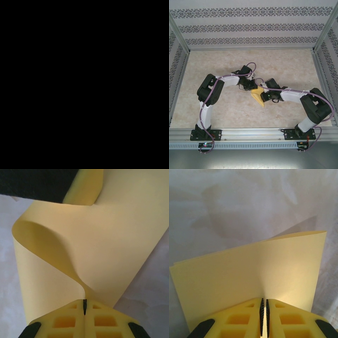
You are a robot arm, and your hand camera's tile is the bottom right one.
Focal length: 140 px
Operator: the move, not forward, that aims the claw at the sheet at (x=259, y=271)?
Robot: 0.4 cm left, then 2.6 cm up
